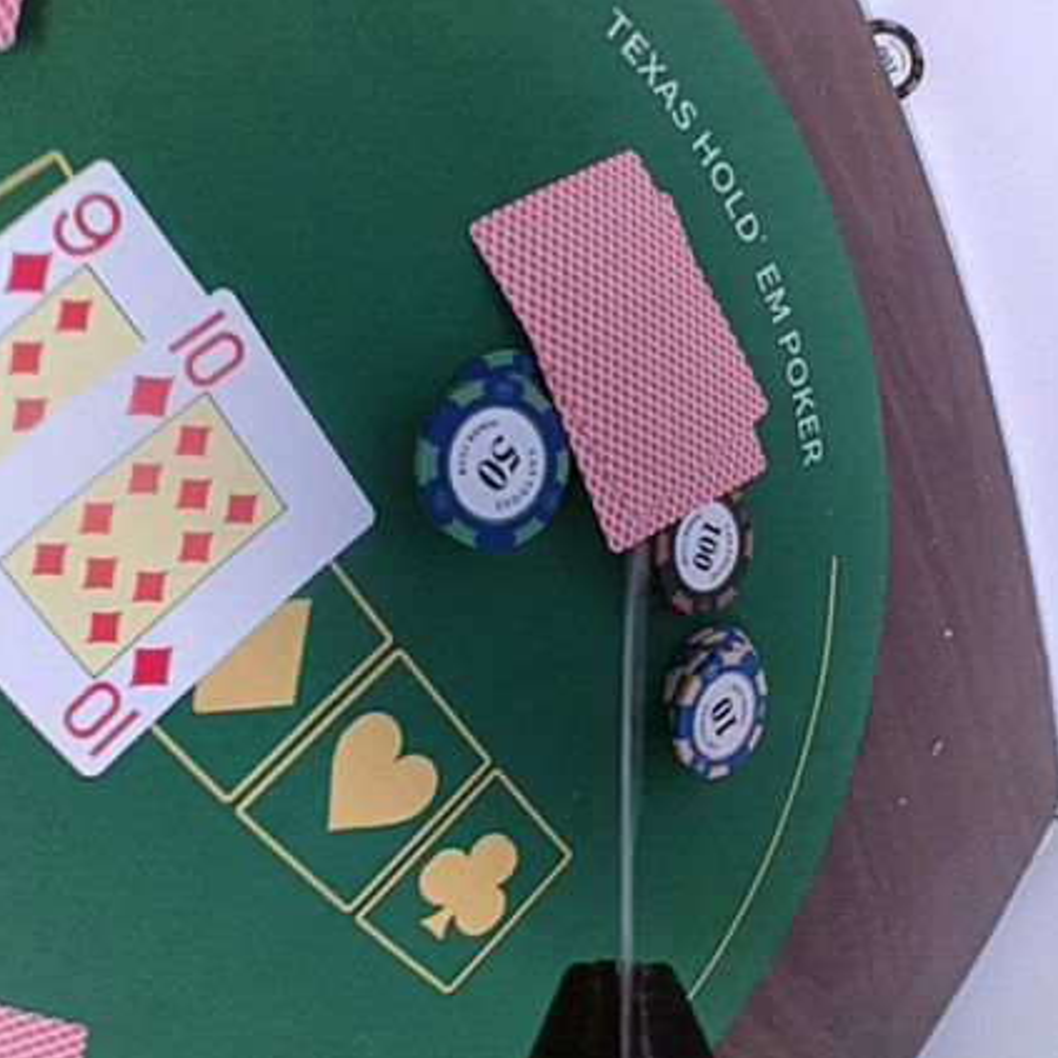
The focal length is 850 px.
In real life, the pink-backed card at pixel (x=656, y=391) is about 0.096 metres long.
